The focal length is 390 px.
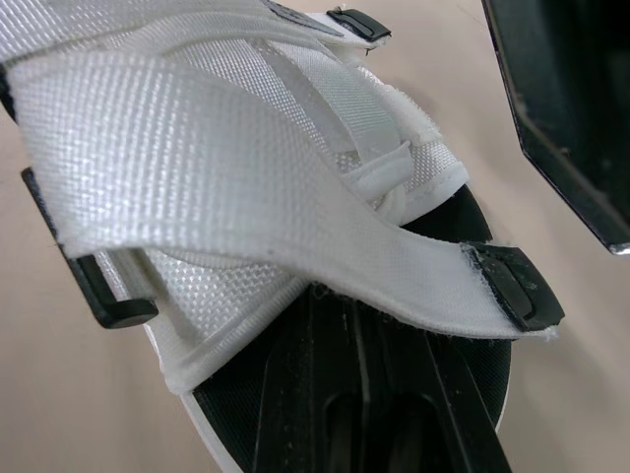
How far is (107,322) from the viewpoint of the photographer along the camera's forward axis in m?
0.062

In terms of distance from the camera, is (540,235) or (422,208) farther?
(540,235)

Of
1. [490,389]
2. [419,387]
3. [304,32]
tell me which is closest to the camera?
[419,387]

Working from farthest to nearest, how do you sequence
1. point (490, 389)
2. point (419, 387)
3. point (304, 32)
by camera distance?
point (304, 32) → point (490, 389) → point (419, 387)

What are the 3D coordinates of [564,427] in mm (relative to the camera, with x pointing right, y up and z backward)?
(64, -49, -98)

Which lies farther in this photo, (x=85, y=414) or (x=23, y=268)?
(x=23, y=268)

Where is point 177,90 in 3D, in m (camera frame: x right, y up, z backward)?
(-0.020, 0.021, -0.056)

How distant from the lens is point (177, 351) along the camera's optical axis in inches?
2.85

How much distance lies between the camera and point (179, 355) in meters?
0.072

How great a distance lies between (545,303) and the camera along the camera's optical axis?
0.081 meters

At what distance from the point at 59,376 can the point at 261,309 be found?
71mm

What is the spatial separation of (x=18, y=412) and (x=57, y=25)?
3.63 inches

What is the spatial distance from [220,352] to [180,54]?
5.6 cm

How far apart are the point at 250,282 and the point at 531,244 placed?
0.100 meters

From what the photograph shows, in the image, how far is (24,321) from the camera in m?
0.109

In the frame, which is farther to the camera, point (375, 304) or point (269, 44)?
point (269, 44)

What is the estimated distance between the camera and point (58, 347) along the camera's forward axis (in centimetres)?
10.5

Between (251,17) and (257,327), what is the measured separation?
72 millimetres

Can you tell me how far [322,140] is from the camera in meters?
0.083

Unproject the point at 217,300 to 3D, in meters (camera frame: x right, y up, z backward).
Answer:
(-0.018, -0.011, -0.070)

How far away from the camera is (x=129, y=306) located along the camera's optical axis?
64mm

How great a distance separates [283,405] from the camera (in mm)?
54
